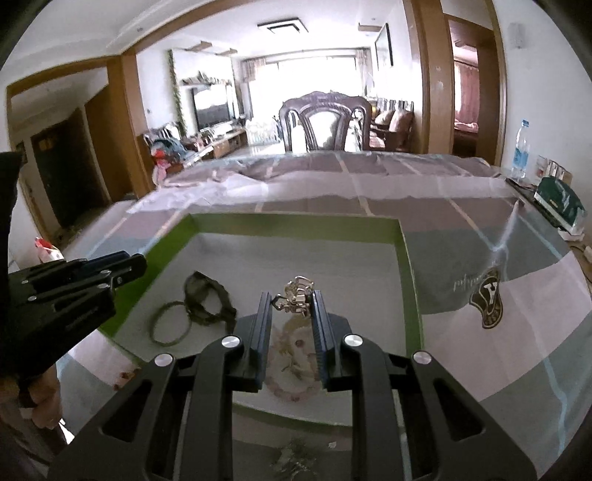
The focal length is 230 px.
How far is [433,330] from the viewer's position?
0.19m

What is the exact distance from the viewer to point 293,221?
263 millimetres

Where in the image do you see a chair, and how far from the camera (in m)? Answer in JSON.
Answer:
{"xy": [326, 122], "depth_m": 0.969}

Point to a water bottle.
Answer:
(520, 150)

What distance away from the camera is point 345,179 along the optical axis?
0.48 metres

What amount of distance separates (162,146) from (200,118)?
1551mm

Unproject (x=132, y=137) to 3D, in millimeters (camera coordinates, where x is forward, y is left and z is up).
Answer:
(2324, 2214, 1425)

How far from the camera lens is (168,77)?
2640mm

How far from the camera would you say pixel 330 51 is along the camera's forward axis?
401.6cm

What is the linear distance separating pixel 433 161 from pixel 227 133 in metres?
4.50

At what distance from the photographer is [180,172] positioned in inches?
29.84

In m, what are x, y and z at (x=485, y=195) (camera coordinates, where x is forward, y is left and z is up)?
(0.407, -0.480, 0.112)

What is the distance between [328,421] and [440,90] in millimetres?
2417

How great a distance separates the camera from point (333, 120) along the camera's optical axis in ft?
3.14

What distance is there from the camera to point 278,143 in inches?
174.20

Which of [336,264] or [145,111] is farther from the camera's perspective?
[145,111]

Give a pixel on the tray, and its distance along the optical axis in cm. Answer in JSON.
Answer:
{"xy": [405, 259], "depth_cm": 18.5}

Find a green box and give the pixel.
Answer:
(559,204)

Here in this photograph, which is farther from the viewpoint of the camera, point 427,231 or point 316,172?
point 316,172

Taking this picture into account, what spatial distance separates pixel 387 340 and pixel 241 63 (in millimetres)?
6435

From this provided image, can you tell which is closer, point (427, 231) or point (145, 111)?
point (427, 231)
